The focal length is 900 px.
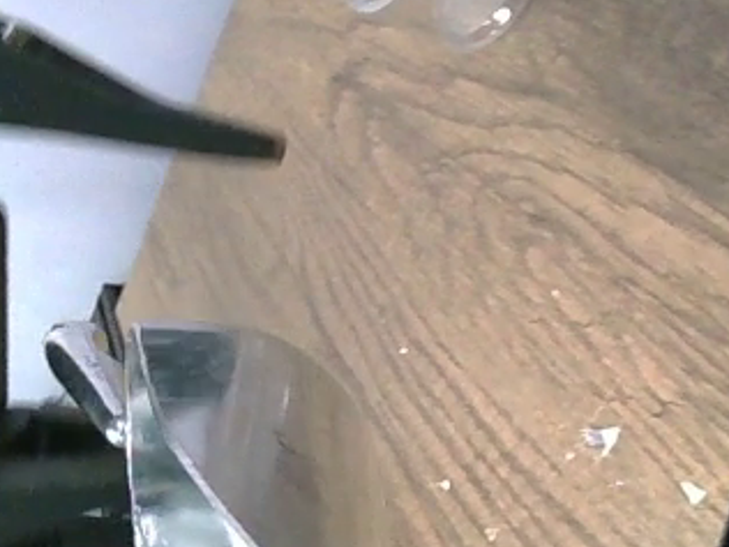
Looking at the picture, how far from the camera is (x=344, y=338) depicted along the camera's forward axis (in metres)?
0.440

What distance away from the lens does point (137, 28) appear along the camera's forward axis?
73.1cm

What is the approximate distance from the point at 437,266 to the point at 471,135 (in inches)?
2.26

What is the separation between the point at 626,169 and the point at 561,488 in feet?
0.361

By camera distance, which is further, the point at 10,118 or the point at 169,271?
the point at 169,271

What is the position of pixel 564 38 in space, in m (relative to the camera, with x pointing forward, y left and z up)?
(0.352, -0.076, 0.089)

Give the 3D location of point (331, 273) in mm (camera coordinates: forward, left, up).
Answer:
(465, 17, -1)

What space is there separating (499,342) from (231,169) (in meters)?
0.318

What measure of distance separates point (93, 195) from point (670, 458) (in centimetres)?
62.3

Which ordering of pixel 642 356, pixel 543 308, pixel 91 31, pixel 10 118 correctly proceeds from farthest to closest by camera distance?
1. pixel 91 31
2. pixel 543 308
3. pixel 642 356
4. pixel 10 118

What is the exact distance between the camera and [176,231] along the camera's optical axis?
67.9cm

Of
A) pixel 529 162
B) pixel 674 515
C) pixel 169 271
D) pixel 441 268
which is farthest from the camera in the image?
pixel 169 271

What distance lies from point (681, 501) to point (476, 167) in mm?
173

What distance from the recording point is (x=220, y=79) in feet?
2.199

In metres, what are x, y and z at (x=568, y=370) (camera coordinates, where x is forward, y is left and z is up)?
(0.308, -0.071, -0.034)

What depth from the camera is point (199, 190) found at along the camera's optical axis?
0.654 m

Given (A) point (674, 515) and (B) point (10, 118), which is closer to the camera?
(B) point (10, 118)

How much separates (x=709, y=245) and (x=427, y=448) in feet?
0.477

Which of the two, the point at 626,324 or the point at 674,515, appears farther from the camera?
the point at 626,324

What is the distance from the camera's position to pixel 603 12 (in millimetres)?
336

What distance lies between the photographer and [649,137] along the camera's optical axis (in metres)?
0.302

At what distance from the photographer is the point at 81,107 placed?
0.167m

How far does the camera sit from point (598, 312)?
0.302 m
